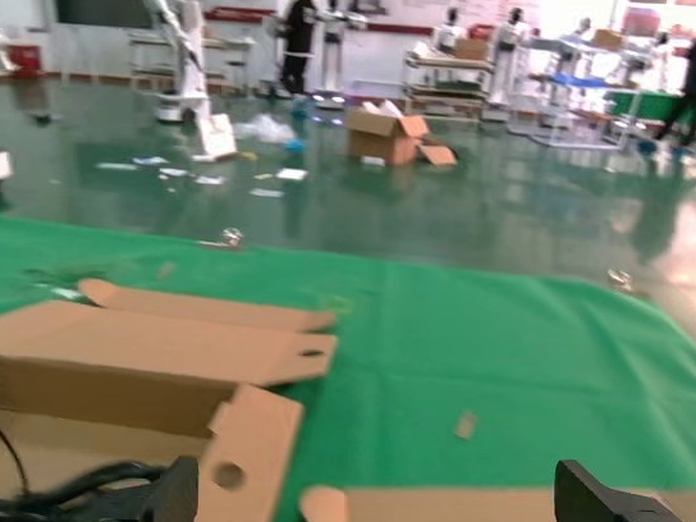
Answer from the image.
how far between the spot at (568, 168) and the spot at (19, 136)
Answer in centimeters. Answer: Approximately 448.0 cm
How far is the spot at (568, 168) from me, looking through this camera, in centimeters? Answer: Approximately 428.5 cm
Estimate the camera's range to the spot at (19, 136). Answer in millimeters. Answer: Approximately 3858 mm
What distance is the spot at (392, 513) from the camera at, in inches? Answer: Approximately 13.9 in
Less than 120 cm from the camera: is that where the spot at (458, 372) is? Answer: Yes
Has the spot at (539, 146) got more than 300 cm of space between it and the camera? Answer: Yes
